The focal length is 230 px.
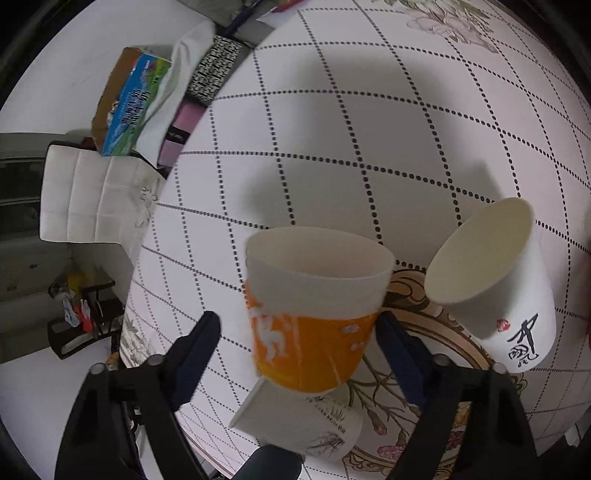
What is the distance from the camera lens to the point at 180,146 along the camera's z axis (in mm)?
617

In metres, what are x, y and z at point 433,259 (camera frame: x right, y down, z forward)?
(0.085, 0.006, 0.122)

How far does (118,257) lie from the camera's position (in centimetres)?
162.5

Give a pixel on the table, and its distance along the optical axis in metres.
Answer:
(332,129), 0.142 metres

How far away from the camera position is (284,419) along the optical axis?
120 millimetres

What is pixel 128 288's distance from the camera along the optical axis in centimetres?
159.6

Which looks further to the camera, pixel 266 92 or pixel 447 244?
pixel 266 92

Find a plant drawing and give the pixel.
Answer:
(328, 444)

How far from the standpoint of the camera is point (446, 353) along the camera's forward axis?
12.9cm

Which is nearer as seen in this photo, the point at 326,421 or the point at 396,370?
the point at 396,370

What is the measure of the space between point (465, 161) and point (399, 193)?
5.6 cm

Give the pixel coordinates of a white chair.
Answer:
[92, 195]

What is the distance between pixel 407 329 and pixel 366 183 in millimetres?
105

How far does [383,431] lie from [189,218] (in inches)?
11.12

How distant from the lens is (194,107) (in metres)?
0.558

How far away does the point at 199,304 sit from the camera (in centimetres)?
21.0

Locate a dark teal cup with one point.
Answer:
(275, 461)

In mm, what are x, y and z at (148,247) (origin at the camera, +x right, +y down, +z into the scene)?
(-182, -4, 236)

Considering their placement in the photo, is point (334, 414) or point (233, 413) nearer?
point (334, 414)

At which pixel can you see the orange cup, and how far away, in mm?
(314, 314), 85 mm

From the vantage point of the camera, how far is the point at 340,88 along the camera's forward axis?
13.5cm

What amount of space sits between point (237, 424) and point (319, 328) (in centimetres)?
10.7
